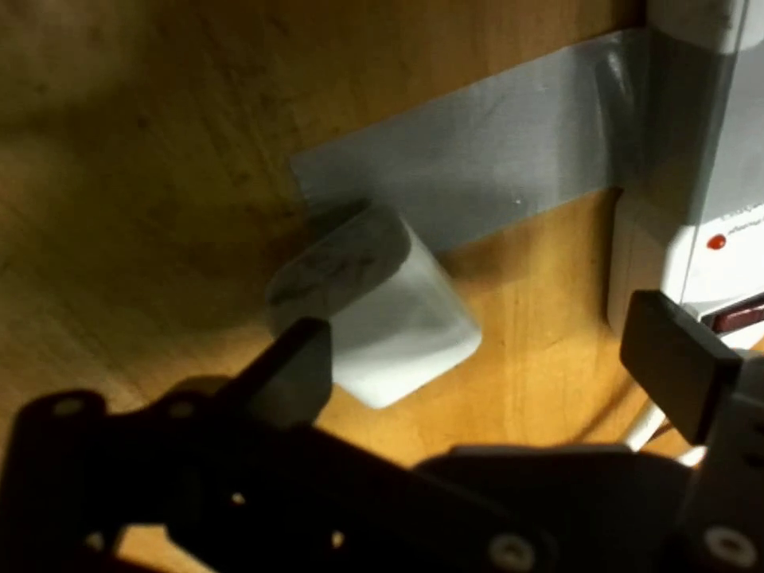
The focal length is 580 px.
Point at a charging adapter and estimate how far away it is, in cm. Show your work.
Pixel: (407, 333)
Edge pixels: (316, 243), (418, 388)
Size in the image = √((418 − 316)² + (388 − 243)²) = 177 px
Real size ≈ 4.8 cm
Distance = focal length × real size ÷ size in the image = 580 × 4.8 ÷ 177 = 15.7 cm
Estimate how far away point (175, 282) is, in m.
0.153
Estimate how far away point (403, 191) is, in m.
0.157
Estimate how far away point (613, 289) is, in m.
0.202
